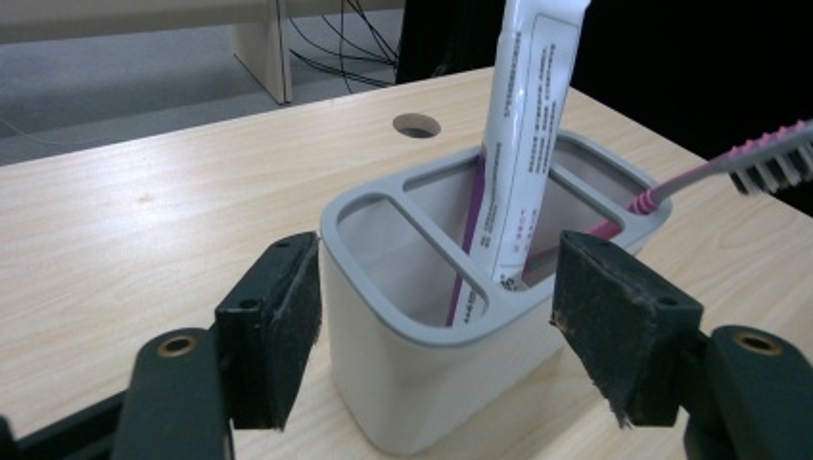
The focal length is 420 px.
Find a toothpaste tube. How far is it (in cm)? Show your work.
Pixel: (537, 43)
Edges: (486, 130), (553, 146)
Span in pixels = √((553 − 486)² + (146 − 130)²) = 69 px
Physical span ≈ 3.0 cm
Depth = focal length × physical span / span in pixels = 420 × 3.0 / 69 = 18.3 cm
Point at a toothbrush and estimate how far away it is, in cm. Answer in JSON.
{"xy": [766, 165], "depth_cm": 14.2}
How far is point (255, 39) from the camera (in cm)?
162.9
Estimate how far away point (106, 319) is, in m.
0.232
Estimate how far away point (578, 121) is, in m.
0.463
